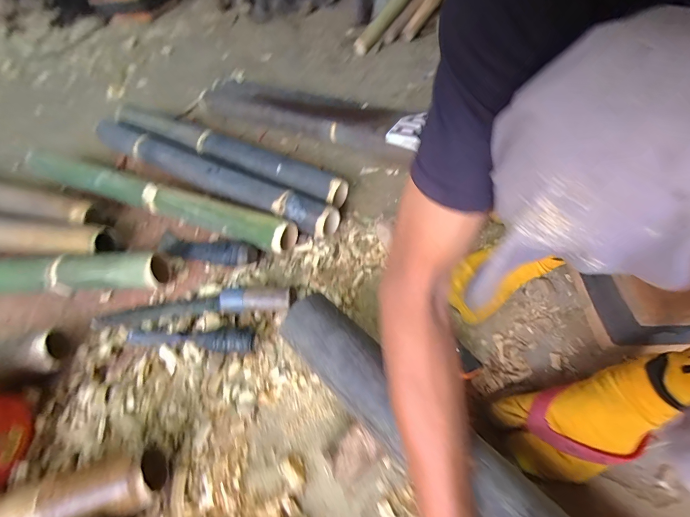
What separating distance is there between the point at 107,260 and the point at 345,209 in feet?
1.29

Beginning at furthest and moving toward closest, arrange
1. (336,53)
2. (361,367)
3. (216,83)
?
1. (336,53)
2. (216,83)
3. (361,367)

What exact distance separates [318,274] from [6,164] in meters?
1.09

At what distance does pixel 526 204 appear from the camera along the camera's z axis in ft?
0.54

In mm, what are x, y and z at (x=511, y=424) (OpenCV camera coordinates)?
(189, 190, 375)

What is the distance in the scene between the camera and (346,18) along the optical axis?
3.370 ft

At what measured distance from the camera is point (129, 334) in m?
0.48

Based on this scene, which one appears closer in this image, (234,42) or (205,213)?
(205,213)

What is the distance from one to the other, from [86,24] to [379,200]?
4.587 ft

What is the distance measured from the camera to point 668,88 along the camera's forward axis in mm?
119

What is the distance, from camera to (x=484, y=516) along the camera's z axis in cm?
27.0

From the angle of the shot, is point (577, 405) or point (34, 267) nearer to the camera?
point (577, 405)

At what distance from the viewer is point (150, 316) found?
51.0cm

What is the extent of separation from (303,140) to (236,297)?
1.374ft

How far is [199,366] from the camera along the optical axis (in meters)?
0.46

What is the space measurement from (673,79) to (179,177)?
0.70 metres

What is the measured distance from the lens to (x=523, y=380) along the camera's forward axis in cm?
42.3

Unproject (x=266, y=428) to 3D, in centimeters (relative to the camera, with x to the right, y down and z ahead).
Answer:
(-10.0, 21.5, 41.6)

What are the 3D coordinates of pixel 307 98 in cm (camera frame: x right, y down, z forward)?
(-8.8, -37.3, 76.9)

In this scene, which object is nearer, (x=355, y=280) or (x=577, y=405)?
(x=577, y=405)

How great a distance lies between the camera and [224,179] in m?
0.60

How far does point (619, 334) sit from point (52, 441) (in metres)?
0.74

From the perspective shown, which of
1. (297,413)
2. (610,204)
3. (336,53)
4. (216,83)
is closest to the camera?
(610,204)
